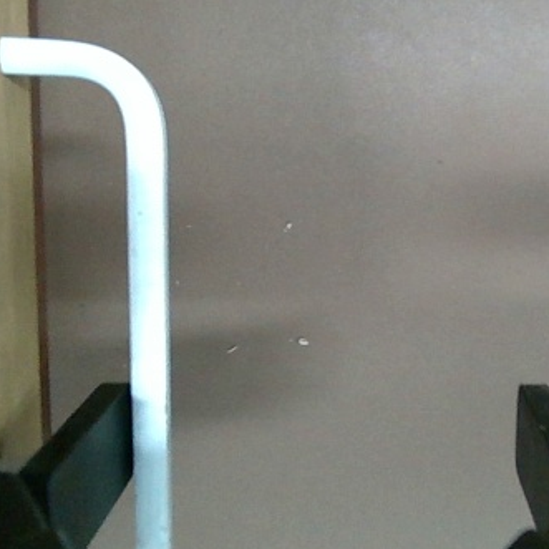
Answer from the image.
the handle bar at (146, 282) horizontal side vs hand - Left
